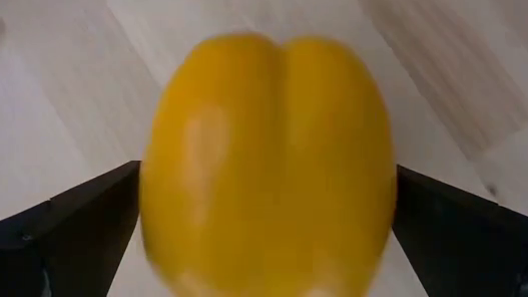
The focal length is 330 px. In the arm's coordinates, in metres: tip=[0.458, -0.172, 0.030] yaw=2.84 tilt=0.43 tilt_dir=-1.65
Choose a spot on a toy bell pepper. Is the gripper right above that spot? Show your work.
Toy bell pepper: pixel (268, 162)
Where the gripper would land: (265, 176)
Offset right in the picture ≈ 0.001 m
Offset up in the picture ≈ 0.007 m
Picture right, in the arm's axes = (cos(yaw), sin(yaw)) = (cos(2.84), sin(2.84)) = (-0.955, 0.297)
Picture up, in the arm's axes = (-sin(yaw), cos(yaw)) = (-0.297, -0.955)
Move = offset right × picture right + offset up × picture up = 0.001 × (-0.955, 0.297) + 0.007 × (-0.297, -0.955) = (-0.003, -0.006) m
Target = tip + move = (0.458, -0.172) + (-0.003, -0.006) = (0.455, -0.178) m
Distance to move = √((-0.003)² + (-0.006)²) = 0.007 m
Lined up (within 0.02 m)? 0.007 < 0.02, so yes
